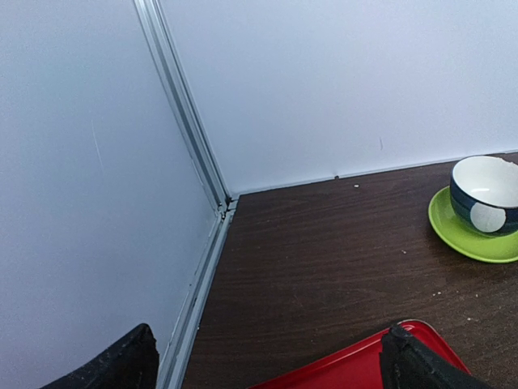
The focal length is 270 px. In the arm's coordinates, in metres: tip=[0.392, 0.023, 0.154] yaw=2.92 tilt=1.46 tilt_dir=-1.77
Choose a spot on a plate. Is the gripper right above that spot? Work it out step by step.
Plate: at (486, 249)
Spot straight below the gripper: below the image
Offset right in the image ≈ 0.220 m
Offset up in the image ≈ 0.122 m
Image right, in the arm's axes = (cos(yaw), sin(yaw)) = (cos(2.92), sin(2.92)) = (-0.976, 0.220)
Image up, in the arm's axes = (-sin(yaw), cos(yaw)) = (-0.220, -0.976)
Move = offset right × image right + offset up × image up = 0.220 × (-0.976, 0.220) + 0.122 × (-0.220, -0.976) = (-0.242, -0.071) m
Target = tip + move = (0.392, 0.023) + (-0.242, -0.071) = (0.150, -0.048) m
Distance to move = √((-0.242)² + (-0.071)²) = 0.252 m
Lined up (within 0.02 m)? 0.252 ≥ 0.02, so no
